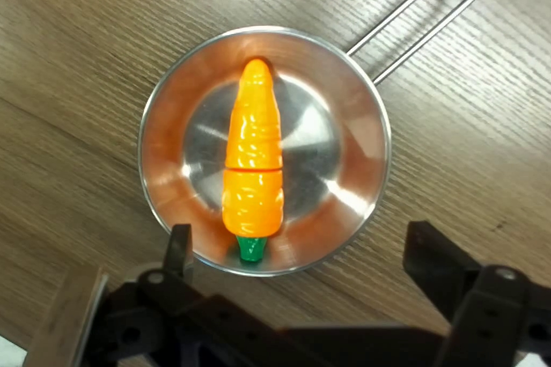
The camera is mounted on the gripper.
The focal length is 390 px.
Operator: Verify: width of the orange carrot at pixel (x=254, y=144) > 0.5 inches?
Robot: Yes.
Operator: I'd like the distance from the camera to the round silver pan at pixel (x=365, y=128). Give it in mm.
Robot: About 213 millimetres.
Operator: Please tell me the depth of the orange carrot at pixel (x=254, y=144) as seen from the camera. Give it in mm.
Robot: About 199 millimetres.
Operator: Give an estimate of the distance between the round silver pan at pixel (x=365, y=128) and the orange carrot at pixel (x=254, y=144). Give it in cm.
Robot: About 6.3 centimetres.
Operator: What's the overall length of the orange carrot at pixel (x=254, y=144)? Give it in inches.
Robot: About 4.3 inches.
